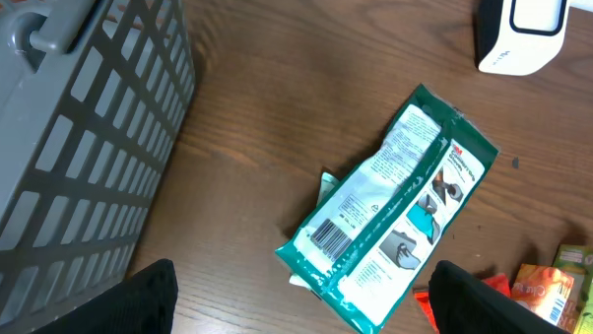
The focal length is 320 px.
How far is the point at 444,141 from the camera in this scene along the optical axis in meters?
0.391

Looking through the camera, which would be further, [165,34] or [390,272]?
[390,272]

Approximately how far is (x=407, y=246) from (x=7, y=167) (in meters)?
0.339

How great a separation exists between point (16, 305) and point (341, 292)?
0.263m

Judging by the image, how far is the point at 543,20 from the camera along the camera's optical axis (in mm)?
386

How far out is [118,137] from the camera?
0.673 feet

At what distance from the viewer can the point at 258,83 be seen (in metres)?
0.411

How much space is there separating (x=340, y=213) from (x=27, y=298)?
0.259 meters

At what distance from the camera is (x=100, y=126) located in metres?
0.179

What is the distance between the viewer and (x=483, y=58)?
428 millimetres

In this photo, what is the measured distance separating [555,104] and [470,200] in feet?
0.666

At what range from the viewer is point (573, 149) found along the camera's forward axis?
0.440 meters

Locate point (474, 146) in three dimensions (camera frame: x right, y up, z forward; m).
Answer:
(0.227, 0.026, 0.403)

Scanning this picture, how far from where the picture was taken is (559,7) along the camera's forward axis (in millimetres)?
382

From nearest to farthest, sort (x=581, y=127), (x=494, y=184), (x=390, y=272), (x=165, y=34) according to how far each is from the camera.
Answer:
(x=165, y=34) < (x=390, y=272) < (x=494, y=184) < (x=581, y=127)

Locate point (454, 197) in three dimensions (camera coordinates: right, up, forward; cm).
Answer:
(18.9, -3.6, 37.8)

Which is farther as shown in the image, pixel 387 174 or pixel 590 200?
pixel 590 200

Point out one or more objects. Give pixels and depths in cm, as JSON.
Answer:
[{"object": "barcode", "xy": [327, 233], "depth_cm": 33.9}]
